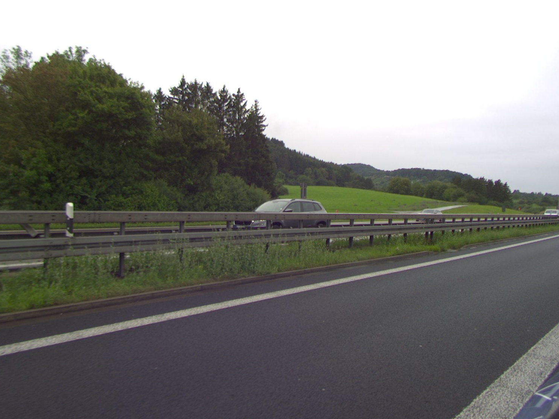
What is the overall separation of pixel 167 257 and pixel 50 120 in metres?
17.6

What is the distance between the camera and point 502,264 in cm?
1086

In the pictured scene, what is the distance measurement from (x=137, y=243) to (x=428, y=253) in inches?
414

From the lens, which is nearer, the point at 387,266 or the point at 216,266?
the point at 216,266

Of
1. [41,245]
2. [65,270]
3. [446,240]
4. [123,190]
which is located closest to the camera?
[41,245]

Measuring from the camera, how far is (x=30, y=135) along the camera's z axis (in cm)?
2072

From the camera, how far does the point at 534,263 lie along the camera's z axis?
444 inches

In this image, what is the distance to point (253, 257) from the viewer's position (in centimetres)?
853

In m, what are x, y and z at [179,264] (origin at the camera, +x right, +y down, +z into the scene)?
(-1.98, 1.05, 7.20)

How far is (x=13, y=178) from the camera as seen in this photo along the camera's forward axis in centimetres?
1881

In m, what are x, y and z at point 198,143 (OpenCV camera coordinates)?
(-5.89, -4.62, 26.62)

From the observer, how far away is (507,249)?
606 inches

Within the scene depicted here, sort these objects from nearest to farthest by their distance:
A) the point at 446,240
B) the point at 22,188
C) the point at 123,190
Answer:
the point at 446,240 < the point at 22,188 < the point at 123,190

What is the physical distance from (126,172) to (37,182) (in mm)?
5167

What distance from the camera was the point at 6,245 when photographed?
527 cm

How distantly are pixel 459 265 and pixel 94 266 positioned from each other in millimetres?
9019

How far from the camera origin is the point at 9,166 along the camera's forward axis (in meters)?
19.1

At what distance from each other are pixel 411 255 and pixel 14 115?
74.9 feet

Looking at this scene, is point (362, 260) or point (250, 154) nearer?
point (362, 260)

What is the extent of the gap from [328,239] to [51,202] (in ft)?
56.9

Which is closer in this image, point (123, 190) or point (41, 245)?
point (41, 245)

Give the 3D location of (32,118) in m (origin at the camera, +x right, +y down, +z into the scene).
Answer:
(-15.61, -5.55, 22.26)

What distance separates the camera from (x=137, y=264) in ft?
25.1
